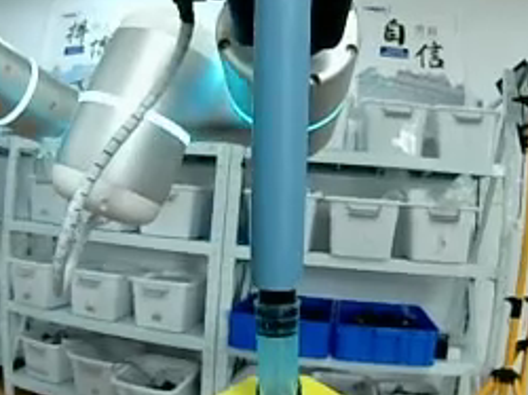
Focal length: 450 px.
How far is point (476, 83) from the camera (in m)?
2.243
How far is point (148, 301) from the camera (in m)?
1.906
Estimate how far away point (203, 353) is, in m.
1.835
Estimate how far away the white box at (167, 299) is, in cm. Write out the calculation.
Real size ≈ 25.7 cm
Edge pixels: (167, 273), (167, 330)
Apparent size = 330 − 273 = 57 px
Distance from the camera = focal length × real size / apparent size = 450 × 25.7 / 57 = 202.9 cm
